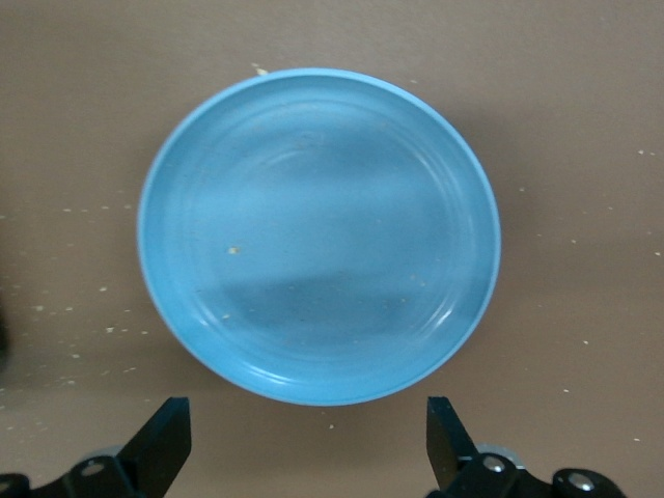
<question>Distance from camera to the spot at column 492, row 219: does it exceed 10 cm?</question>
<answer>yes</answer>
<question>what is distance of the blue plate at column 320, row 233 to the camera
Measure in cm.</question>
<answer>The camera is 23.8 cm from the blue plate at column 320, row 233.</answer>
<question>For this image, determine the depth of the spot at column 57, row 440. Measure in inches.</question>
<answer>Roughly 12.1 in from the viewpoint.</answer>
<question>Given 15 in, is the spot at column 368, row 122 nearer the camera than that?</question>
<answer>yes</answer>
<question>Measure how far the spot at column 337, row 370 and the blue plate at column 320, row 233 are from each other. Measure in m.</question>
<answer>About 0.093 m, straight-line.</answer>
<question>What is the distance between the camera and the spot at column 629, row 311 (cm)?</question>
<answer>About 26.2 cm.</answer>
